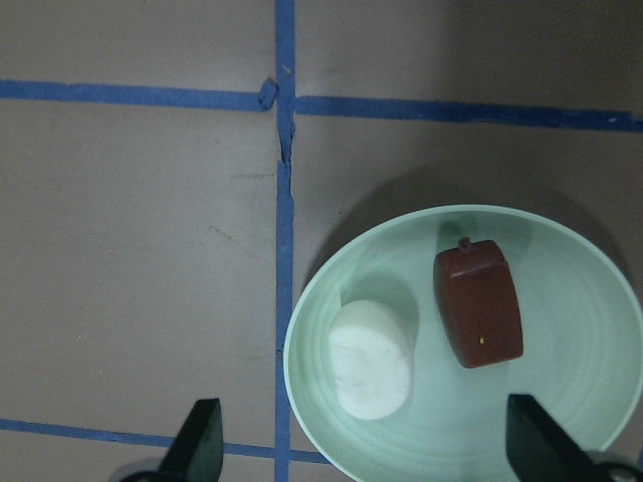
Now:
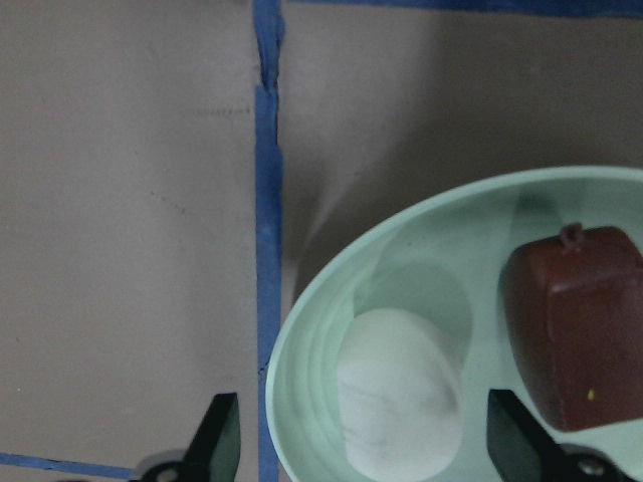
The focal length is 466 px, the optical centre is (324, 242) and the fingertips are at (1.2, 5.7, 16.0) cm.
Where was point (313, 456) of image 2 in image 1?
[316, 413]
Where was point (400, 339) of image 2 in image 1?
[370, 315]
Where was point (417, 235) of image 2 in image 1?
[378, 249]
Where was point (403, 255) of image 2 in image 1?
[371, 263]
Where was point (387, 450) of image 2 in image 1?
[363, 389]
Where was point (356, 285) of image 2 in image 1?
[341, 284]
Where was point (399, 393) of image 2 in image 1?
[368, 347]
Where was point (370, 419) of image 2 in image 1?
[351, 367]
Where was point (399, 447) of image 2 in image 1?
[371, 386]
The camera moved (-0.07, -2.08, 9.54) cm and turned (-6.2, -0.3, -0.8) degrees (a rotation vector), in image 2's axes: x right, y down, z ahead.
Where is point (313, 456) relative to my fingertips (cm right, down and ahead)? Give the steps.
In image 1: (316, 413)
Lens distortion: small
Corrected for the turn = (316, 413) rotated by (6.2, 0.3, 0.8) degrees = (317, 358)
Shift in y = 358 - 456 = -98 px
Pixels from centre = 358 - 242 = 116 px
Depth = (focal length * move down - pixels from centre * move ahead) / shift = (466 * (-2.08) - 116 * 9.54) / (-98) = (-969.28 - 1106.64) / (-98) = -2075.92 / (-98) = 21.2 cm
Right of the camera = (x - centre x) * depth / focal length = (313 - 324) * 21.2 / 466 = -0.5 cm
Down from the camera = (y - centre y) * depth / focal length = (456 - 242) * 21.2 / 466 = 9.7 cm
From the fingertips = (right, down, depth) - fingertips = (-0.5, 9.7, 21.2) - (1.2, 5.7, 16.0) = (-1.7, 4.0, 5.2) cm
Between the fingers? no
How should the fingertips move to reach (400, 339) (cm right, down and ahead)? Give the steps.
In image 1: (370, 315)
Lens distortion: small
Corrected for the turn = (370, 315) rotated by (6.2, 0.3, 0.8) degrees = (371, 265)
Shift in y = 265 - 339 = -74 px
Pixels from centre = 265 - 242 = 23 px
Depth = (focal length * move down - pixels from centre * move ahead) / shift = (466 * (-2.08) - 23 * 9.54) / (-74) = (-969.28 - 219.42) / (-74) = -1188.7 / (-74) = 16.1 cm
Right of the camera = (x - centre x) * depth / focal length = (400 - 324) * 16.1 / 466 = 2.6 cm
Down from the camera = (y - centre y) * depth / focal length = (339 - 242) * 16.1 / 466 = 3.4 cm
From the fingertips = (right, down, depth) - fingertips = (2.6, 3.4, 16.1) - (1.2, 5.7, 16.0) = (1.4, -2.3, 0.1) cm
Between the fingers? no
